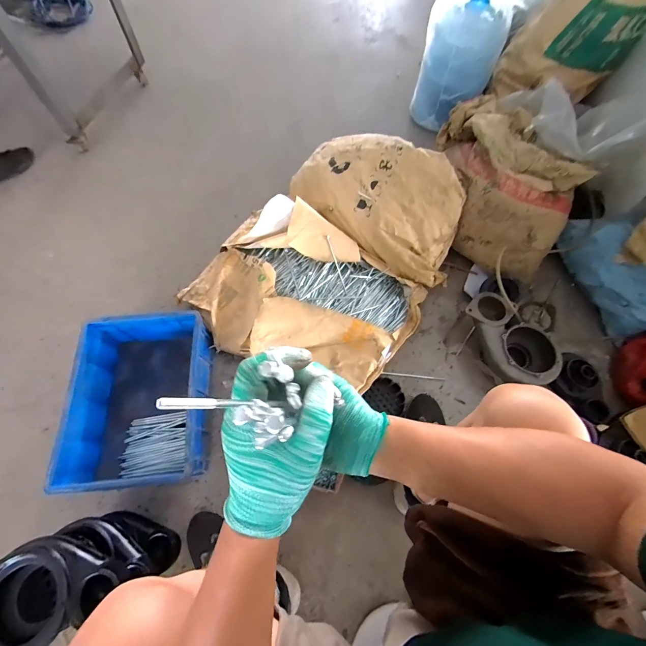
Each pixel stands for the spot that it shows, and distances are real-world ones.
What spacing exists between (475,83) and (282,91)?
767 millimetres

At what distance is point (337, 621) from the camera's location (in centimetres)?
65.2

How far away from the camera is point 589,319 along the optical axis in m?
0.991

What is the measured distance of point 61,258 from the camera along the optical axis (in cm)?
100.5

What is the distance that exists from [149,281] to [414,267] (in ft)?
2.710

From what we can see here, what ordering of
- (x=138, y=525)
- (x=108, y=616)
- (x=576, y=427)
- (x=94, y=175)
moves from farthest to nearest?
(x=94, y=175) → (x=138, y=525) → (x=576, y=427) → (x=108, y=616)

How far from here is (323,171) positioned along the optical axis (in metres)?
0.930

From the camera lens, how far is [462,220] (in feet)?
3.112

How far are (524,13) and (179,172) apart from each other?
1.394 meters

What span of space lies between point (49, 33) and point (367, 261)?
202.3 cm

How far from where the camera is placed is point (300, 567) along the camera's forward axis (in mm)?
692

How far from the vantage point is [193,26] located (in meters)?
1.260

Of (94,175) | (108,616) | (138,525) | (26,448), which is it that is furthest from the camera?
(94,175)

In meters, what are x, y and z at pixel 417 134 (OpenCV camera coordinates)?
(0.433, -0.863, 1.375)

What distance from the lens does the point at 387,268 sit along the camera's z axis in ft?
3.069

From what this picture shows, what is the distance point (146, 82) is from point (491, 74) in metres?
1.457

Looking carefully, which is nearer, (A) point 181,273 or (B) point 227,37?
(A) point 181,273

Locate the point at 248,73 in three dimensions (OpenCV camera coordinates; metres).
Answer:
(-0.311, -1.041, 1.256)

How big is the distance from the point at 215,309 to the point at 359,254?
18.10 inches

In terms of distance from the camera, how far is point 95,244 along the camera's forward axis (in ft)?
3.394

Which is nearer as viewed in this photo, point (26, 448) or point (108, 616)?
point (108, 616)

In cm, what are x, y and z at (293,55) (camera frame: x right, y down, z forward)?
(-13.2, -118.8, 133.5)

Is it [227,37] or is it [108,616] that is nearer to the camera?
[108,616]
